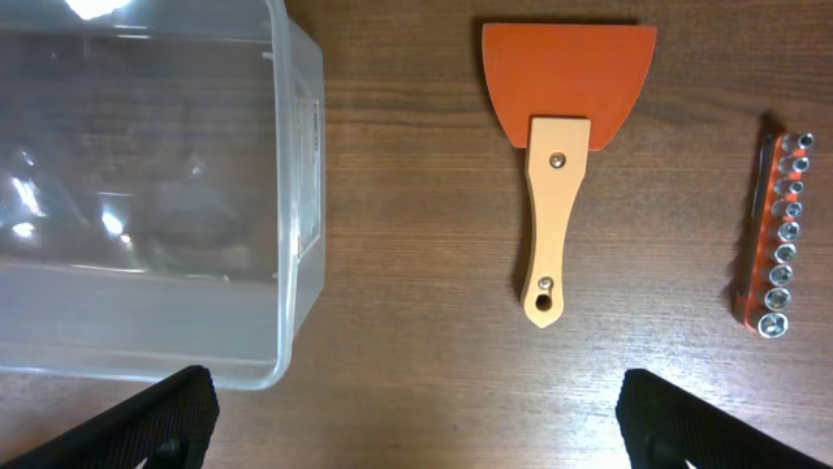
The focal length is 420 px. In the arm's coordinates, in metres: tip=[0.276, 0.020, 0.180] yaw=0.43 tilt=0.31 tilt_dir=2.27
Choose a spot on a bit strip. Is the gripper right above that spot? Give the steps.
Bit strip: at (778, 235)
Where the gripper would land: (439, 249)
Error right in the image ≈ 0.200 m
Error up in the image ≈ 0.015 m
Image right, in the arm's axes = (cos(yaw), sin(yaw)) = (cos(0.43), sin(0.43)) = (0.909, 0.417)
Image up, in the arm's axes = (-sin(yaw), cos(yaw)) = (-0.417, 0.909)
Move = error right × image right + error up × image up = 0.200 × (0.909, 0.417) + 0.015 × (-0.417, 0.909) = (0.176, 0.097) m
New position = tip + move = (0.276, 0.020) + (0.176, 0.097) = (0.452, 0.117) m
Distance to move = √(0.176² + 0.097²) = 0.201 m
Lined up (within 0.02 m)? 0.201 ≥ 0.02, so no
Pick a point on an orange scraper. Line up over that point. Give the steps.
Orange scraper: at (560, 170)
Where the gripper would land: (439, 249)
Error right in the image ≈ 0.073 m
Error up in the image ≈ 0.052 m
Image right, in the arm's axes = (cos(yaw), sin(yaw)) = (cos(0.43), sin(0.43)) = (0.909, 0.417)
Image up, in the arm's axes = (-sin(yaw), cos(yaw)) = (-0.417, 0.909)
Move = error right × image right + error up × image up = 0.073 × (0.909, 0.417) + 0.052 × (-0.417, 0.909) = (0.045, 0.078) m
New position = tip + move = (0.276, 0.020) + (0.045, 0.078) = (0.321, 0.098) m
Distance to move = √(0.045² + 0.078²) = 0.090 m
Lined up already (within 0.02 m)? 0.090 ≥ 0.02, so no
